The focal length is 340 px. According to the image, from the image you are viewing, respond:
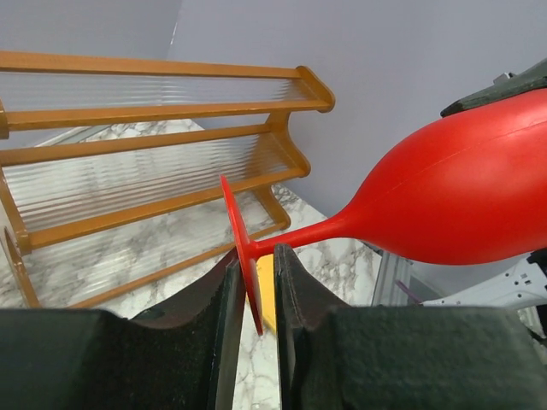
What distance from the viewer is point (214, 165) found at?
750 mm

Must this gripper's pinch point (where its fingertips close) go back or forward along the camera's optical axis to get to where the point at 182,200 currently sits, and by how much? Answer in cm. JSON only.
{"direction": "forward", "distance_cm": 34.3}

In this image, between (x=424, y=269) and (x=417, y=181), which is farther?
(x=424, y=269)

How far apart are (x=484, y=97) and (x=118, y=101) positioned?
384 mm

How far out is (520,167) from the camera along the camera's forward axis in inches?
5.37

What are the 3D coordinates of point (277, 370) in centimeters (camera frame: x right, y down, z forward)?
(0.1, 27.3, 56.6)

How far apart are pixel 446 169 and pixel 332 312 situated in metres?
0.132

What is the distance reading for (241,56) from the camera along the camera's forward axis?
772mm

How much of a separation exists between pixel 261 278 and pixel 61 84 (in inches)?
17.37

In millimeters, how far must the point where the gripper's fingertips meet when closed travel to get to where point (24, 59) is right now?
353

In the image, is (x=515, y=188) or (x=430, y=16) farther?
(x=430, y=16)

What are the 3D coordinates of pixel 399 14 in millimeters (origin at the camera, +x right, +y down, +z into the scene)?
(226, -359, 609)

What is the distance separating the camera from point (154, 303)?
540mm

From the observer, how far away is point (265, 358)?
0.569 metres

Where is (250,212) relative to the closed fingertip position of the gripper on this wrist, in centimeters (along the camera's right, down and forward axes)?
(-5.1, -1.2, 61.4)

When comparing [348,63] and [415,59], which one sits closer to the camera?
[415,59]

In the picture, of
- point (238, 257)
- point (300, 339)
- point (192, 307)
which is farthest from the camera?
point (238, 257)

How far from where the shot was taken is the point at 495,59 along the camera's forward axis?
589mm

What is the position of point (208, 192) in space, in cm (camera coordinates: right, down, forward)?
(-10.7, -2.6, 52.4)

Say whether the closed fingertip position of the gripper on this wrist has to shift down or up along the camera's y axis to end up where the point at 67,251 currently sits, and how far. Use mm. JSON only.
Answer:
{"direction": "down", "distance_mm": 48}

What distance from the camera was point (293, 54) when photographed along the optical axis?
0.722 meters

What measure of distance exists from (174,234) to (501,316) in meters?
0.641

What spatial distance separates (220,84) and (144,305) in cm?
36.6

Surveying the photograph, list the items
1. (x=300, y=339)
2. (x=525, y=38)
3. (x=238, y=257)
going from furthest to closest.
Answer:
(x=525, y=38), (x=238, y=257), (x=300, y=339)

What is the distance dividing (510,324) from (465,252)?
136 millimetres

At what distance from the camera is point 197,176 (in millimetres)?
707

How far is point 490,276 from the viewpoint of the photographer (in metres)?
0.831
